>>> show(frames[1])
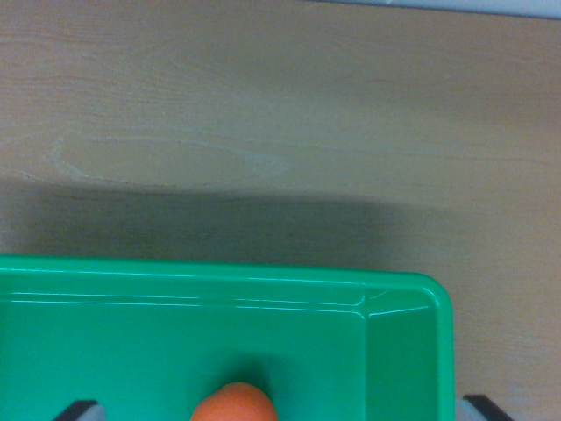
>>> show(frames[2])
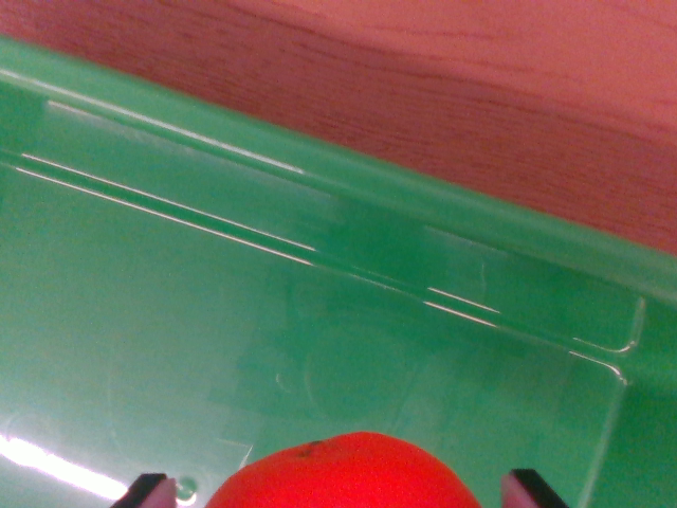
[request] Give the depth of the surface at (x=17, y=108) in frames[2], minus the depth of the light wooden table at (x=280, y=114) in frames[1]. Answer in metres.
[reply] -0.220 m
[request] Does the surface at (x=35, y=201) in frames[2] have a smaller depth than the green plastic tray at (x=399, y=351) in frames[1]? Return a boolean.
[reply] true
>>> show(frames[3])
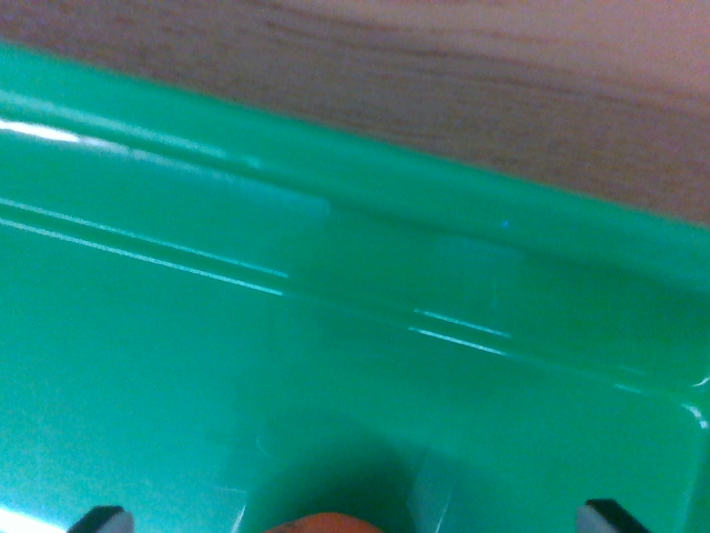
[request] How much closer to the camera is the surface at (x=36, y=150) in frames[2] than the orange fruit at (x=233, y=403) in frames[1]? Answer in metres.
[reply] 0.111 m
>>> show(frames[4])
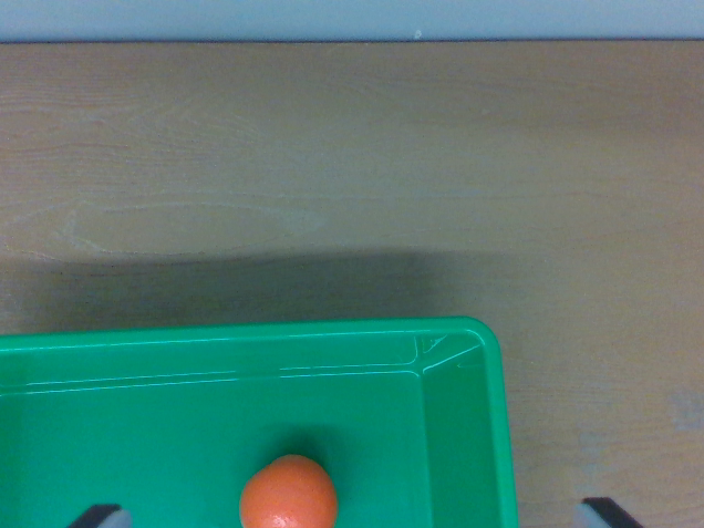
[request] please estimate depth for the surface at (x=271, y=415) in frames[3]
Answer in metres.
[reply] approx. 0.240 m
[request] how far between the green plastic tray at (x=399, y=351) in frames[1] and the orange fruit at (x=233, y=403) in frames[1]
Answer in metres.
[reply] approx. 0.135 m
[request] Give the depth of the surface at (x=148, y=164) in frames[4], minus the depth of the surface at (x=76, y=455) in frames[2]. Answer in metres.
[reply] 0.290 m
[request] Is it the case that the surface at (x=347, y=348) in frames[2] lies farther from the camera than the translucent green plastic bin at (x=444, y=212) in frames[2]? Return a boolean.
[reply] true
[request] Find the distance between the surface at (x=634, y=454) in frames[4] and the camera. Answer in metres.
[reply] approx. 0.578 m
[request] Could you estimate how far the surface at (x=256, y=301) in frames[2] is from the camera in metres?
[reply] approx. 0.295 m
